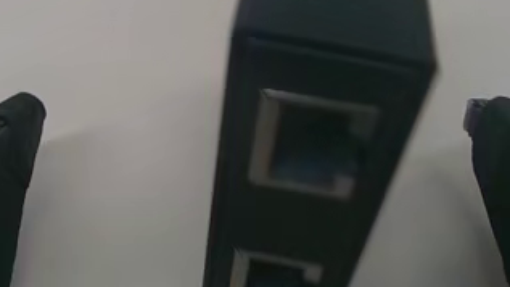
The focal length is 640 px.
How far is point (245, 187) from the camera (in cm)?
7.4
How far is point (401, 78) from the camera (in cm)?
6.1
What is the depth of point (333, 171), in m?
0.070
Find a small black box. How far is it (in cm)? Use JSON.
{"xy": [327, 95], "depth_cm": 6.5}
